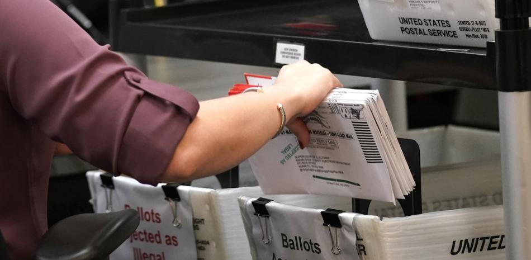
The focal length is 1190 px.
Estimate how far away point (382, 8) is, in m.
1.563
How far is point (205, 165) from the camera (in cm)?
140.5
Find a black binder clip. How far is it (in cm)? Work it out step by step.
Location: (264, 214)
Edges: (259, 198), (266, 244)
Apparent size = √((266 - 259)² + (244 - 198)²) = 47 px
Actual size ≈ 6.3 cm
Distance = focal length × actual size / apparent size = 1190 × 6.3 / 47 = 159.5 cm
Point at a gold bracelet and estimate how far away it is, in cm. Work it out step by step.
Location: (278, 107)
Edges: (254, 86), (285, 126)
Apparent size = √((285 - 254)² + (126 - 86)²) = 51 px
Actual size ≈ 6.2 cm
Distance = focal length × actual size / apparent size = 1190 × 6.2 / 51 = 144.7 cm
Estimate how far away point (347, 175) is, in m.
1.556
